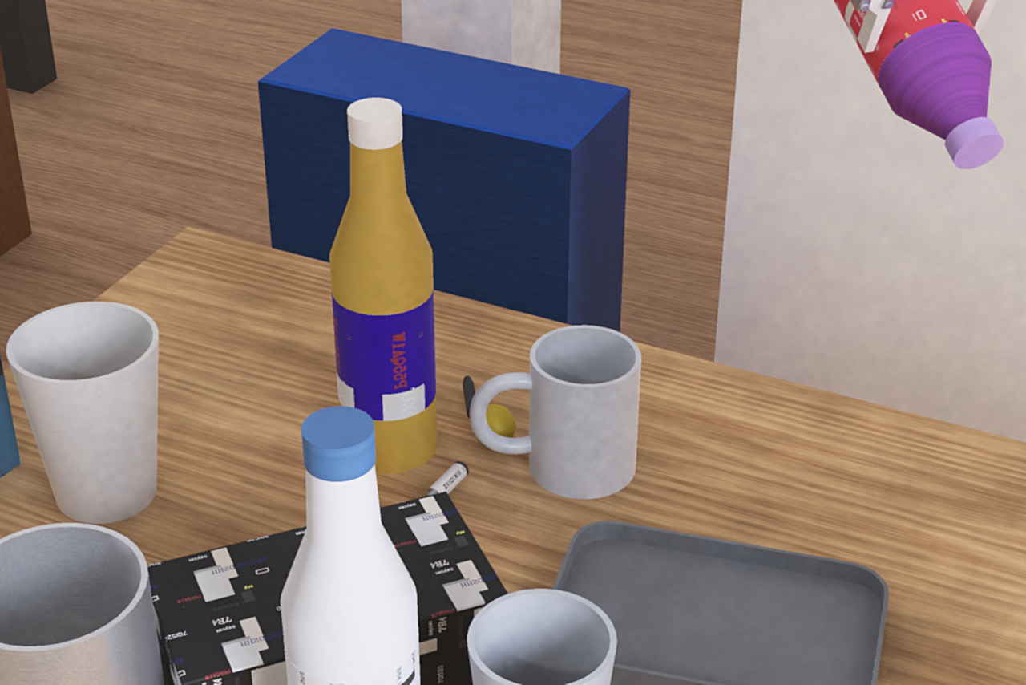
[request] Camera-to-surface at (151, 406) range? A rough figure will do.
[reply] 101 centimetres.
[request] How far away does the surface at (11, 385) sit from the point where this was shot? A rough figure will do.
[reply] 115 centimetres.
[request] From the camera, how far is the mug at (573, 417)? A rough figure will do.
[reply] 102 centimetres.
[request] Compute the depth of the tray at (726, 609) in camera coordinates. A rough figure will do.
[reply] 97 centimetres.
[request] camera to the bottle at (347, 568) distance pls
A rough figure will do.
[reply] 74 centimetres.
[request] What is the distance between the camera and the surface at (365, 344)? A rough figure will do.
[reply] 103 centimetres.
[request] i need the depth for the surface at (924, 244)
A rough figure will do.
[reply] 232 centimetres.
